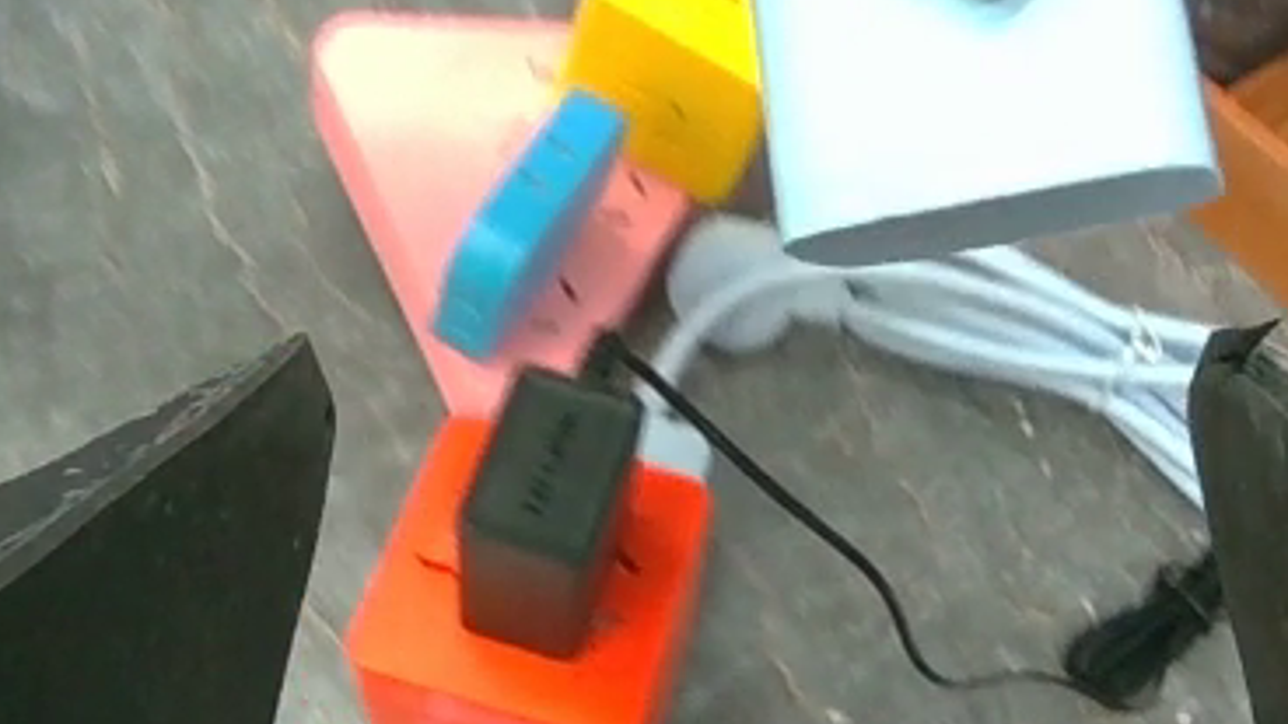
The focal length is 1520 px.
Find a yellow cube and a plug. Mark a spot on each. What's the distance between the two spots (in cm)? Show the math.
Yellow cube: at (666, 64), depth ≈ 40.3 cm
Plug: at (561, 449), depth ≈ 26.8 cm
Offset across the image ≈ 8.1 cm
Depth offset = 40.3 - 26.8 = 13.5 cm
Total distance = √(offset across the image² + depth offset²) = √(8.1² + 13.5²) = 15.7 cm
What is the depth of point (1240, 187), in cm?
46.5
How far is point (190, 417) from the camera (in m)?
0.119
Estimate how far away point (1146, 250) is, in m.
0.482
